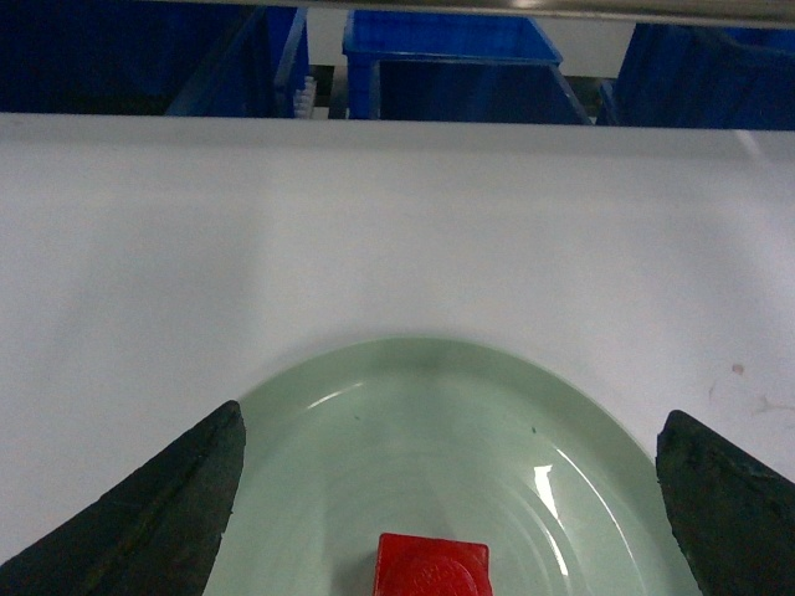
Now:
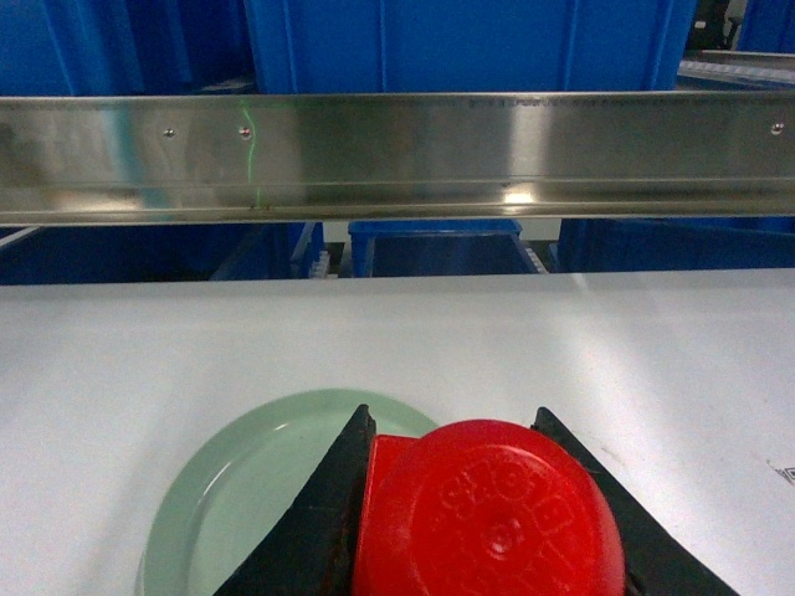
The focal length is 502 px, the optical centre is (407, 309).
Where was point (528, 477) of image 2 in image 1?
on the gripper
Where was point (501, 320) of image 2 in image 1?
[639, 205]
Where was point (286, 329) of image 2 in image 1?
[302, 207]
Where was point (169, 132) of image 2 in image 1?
out of view
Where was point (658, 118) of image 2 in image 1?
out of view
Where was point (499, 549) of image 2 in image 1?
on the gripper
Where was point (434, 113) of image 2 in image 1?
out of view
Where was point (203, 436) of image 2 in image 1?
[181, 408]
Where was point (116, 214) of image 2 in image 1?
out of view
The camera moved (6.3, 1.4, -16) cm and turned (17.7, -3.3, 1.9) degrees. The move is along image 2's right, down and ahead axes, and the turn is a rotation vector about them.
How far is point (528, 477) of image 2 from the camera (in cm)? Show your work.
Same point in image 1: it moves with the camera, so can't triangulate
Depth ~ 6.5 cm
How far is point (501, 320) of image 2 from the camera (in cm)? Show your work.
Same point in image 1: (639, 205)
Lens distortion: small
Corrected for the turn = (639, 205) rotated by (-17.7, 3.3, -1.9) degrees = (670, 353)
Parallax in x = 670 - 501 = 169 px
Pixels from centre = 670 - 407 = 263 px
Depth = (focal length * move right - pixels from centre * move ahead) / parallax = (502 * 6.3 - 263 * (-16)) / 169 = (3162.6 - (-4208)) / 169 = 7370.6 / 169 = 43.6 cm
